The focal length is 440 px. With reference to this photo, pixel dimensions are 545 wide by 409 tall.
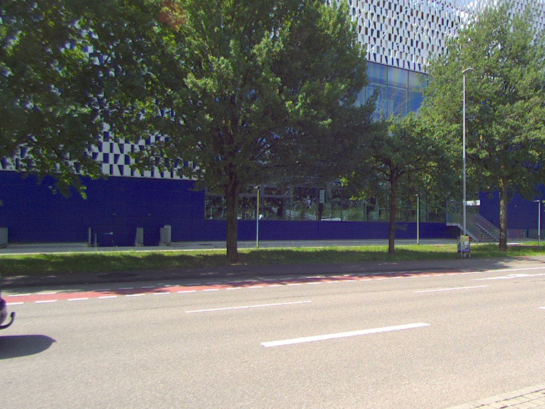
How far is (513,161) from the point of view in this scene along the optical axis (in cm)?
2878

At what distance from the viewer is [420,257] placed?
72.7 ft

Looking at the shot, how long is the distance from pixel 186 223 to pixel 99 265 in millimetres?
15959

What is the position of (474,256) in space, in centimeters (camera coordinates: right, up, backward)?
(1092, -270, -2276)

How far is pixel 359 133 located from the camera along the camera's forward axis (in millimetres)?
21919

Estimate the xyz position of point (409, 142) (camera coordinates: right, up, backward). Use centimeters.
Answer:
(752, 325, -2358)

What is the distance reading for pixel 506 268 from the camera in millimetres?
17151

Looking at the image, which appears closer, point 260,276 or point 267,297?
point 267,297

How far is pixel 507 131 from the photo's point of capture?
90.1ft

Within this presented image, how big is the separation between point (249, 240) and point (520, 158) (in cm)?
2080

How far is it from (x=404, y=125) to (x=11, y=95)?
18.0m

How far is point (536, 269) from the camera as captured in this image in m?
16.7

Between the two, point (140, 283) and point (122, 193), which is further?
point (122, 193)

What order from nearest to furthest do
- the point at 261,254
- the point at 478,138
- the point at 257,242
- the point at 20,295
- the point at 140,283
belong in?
the point at 20,295
the point at 140,283
the point at 261,254
the point at 478,138
the point at 257,242

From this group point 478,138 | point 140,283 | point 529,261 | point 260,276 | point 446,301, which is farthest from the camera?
point 478,138

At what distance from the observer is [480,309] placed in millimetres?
7935

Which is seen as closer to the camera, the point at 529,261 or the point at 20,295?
the point at 20,295

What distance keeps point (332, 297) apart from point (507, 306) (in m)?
3.80

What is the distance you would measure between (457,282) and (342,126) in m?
12.7

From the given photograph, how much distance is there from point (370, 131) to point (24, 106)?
47.7ft

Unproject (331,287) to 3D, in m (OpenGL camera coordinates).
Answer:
(1.70, -2.27, -12.41)

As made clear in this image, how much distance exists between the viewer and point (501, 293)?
10.2 metres

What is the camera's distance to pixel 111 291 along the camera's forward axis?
12.3 m
